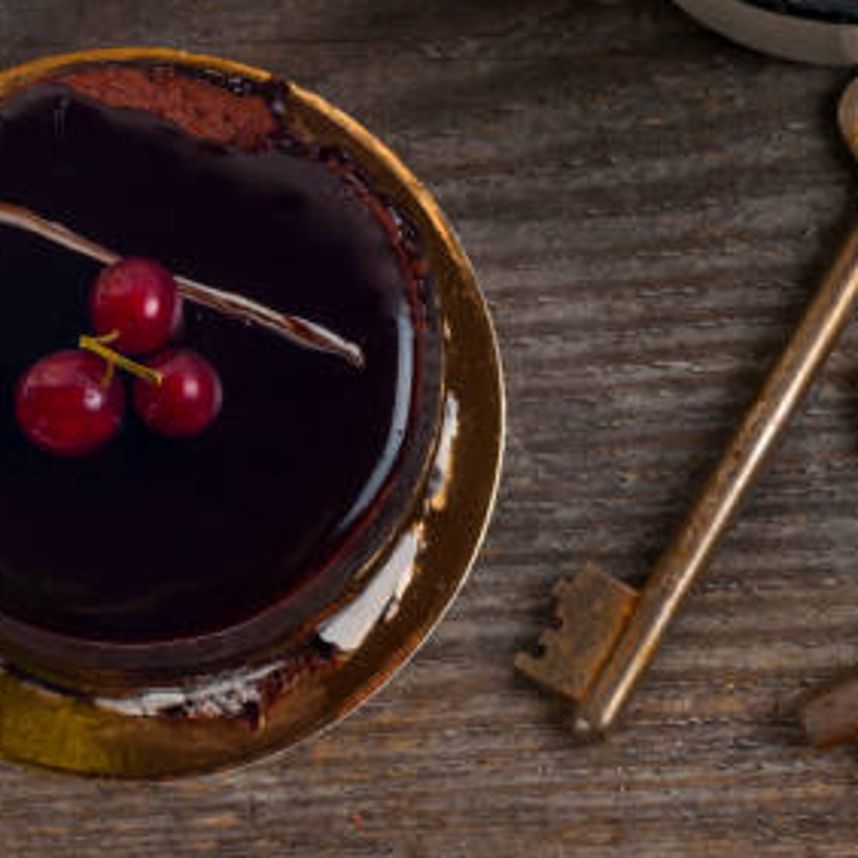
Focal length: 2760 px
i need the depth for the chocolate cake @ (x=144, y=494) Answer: Roughly 37.3 centimetres.
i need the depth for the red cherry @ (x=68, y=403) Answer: Roughly 36.8 centimetres.
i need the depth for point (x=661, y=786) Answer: Roughly 39.8 centimetres.
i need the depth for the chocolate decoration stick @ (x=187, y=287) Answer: Roughly 37.6 centimetres.
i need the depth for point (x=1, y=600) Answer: Roughly 37.3 centimetres.
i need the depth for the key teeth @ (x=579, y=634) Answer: Roughly 39.7 centimetres.
